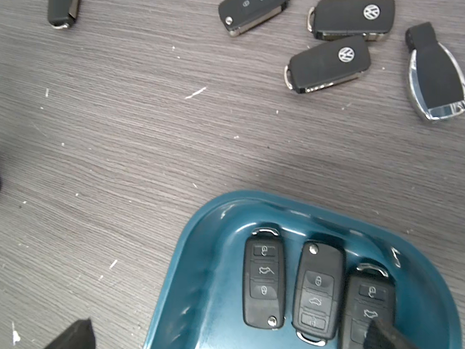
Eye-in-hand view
[request] If you ran np.flipud on the photo, which side would the chrome-edged car key at x=438, y=85 appear on, right or left?
[reply] Right.
[request] If a printed copy of the photo were rotated by 180 degrees twice, where would the chrome-edged car key at x=438, y=85 be, right or left?
[reply] Right.
[request] If you convert top-origin pixel y to y-up coordinates using y' = height - y, which has the smaller y', the chrome-edged car key at x=438, y=85 or the black car key at x=256, y=2?
[reply] The chrome-edged car key.
[request] Reading the image from its top edge downward, does the black car key at x=256, y=2 come after the chrome-edged car key at x=438, y=85?
[reply] No.
